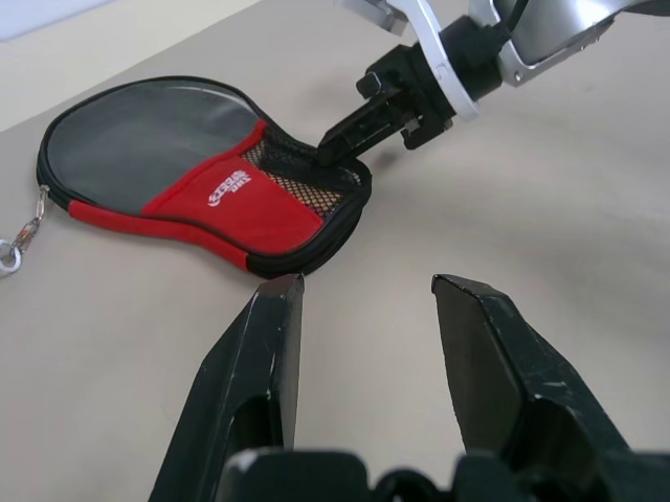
Give the depth of pixel (384, 77) relative to the camera. (in cm) Number only.
25.3

In this picture, how far from the camera is pixel (261, 192) (cm)? Number only.
27.8

How much distance lies between pixel (460, 66) and pixel (89, 103), point to point (cm)? Number only.
31.1

Estimate, in the real 3D scene, the distance from pixel (386, 119) to pixel (384, 77). (in cm) Number only.
2.5

How far does pixel (89, 103) lie from the point of view of this shot (cm)? Number only.
35.5

